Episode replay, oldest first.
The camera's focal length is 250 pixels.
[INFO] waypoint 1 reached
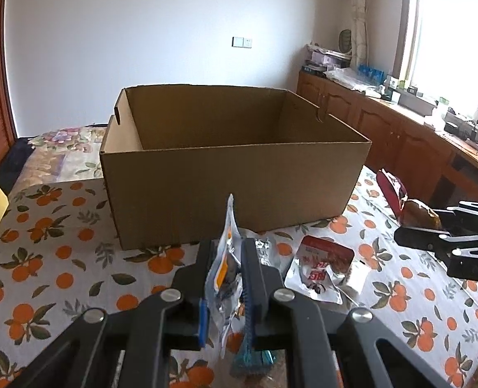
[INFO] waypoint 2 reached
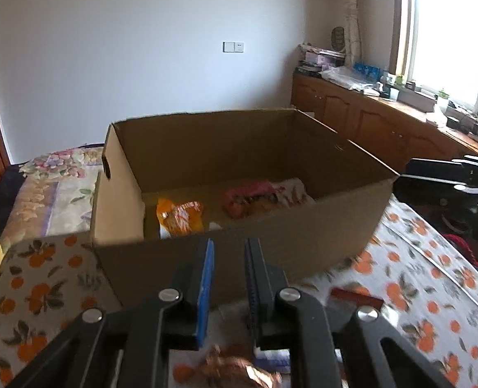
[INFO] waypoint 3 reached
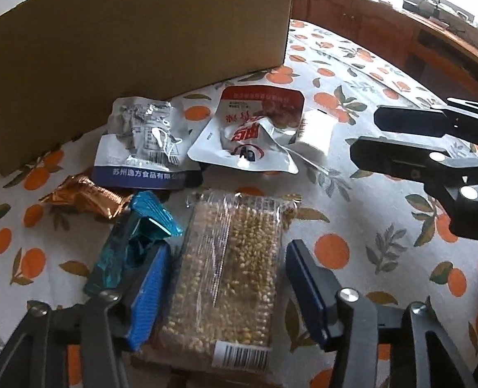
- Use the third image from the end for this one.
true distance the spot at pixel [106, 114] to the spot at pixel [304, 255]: 6.5 feet
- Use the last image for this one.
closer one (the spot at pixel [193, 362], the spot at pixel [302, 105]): the spot at pixel [193, 362]
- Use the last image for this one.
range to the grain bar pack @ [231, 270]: 0.3 feet
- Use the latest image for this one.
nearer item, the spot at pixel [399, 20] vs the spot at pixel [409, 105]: the spot at pixel [409, 105]
